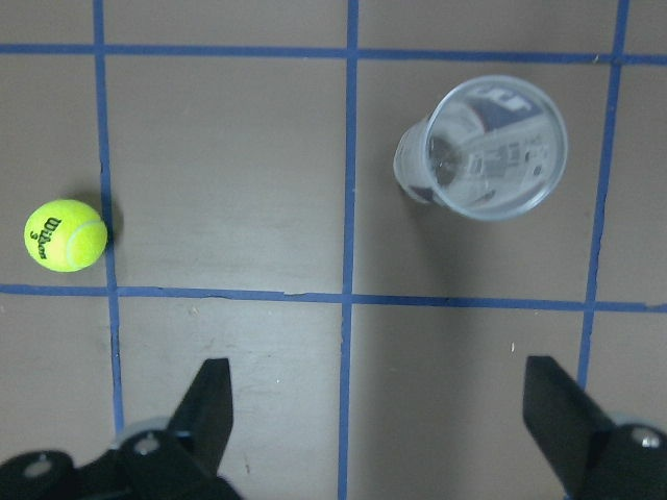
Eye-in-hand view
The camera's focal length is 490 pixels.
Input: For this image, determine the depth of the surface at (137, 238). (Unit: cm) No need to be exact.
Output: 48 cm
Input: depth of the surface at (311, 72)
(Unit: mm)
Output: 451 mm
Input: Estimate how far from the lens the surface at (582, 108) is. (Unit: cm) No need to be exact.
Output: 45 cm
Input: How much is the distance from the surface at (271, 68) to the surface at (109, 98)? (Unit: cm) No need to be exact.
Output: 16 cm
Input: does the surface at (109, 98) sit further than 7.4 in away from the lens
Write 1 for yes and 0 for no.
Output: 1
